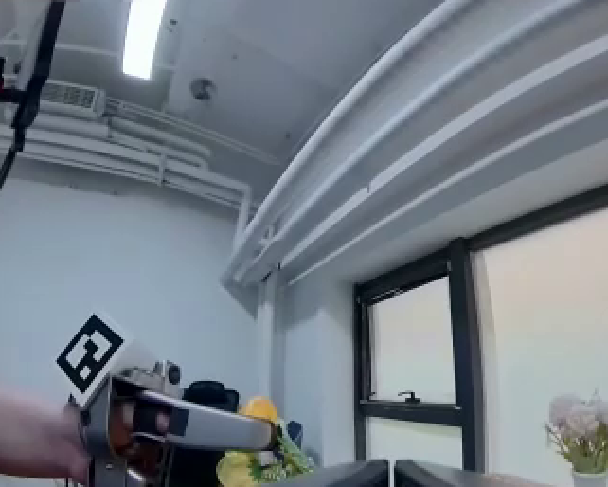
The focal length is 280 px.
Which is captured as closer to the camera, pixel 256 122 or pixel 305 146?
pixel 305 146

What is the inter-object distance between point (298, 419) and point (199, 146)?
2197mm

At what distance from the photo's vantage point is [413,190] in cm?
125.3

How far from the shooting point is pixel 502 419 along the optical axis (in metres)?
0.821

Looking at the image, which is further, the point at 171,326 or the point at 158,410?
the point at 171,326

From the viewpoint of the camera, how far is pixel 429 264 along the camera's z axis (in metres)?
1.379

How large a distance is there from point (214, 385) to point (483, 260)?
2.056 metres

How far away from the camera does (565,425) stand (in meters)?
0.207

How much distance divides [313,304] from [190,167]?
1440mm

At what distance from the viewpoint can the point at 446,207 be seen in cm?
104.2

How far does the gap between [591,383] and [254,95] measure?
256.4cm

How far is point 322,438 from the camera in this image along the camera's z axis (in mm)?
1438

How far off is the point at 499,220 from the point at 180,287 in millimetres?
2284

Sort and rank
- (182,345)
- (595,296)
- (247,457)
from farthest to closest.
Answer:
1. (182,345)
2. (595,296)
3. (247,457)

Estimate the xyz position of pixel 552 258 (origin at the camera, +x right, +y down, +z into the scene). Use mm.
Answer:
(950, 1, 863)

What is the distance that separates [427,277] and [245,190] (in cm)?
167.6

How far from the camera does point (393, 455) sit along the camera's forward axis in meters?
1.265

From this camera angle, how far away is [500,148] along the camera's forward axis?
89.5 centimetres

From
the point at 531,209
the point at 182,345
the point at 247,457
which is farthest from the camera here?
the point at 182,345

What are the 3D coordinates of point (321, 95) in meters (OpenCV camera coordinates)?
(0.083, -1.070, 2.100)

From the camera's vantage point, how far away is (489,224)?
1068 mm

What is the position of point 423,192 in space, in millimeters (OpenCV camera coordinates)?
(506, -243, 1209)

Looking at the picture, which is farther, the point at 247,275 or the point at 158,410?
the point at 247,275
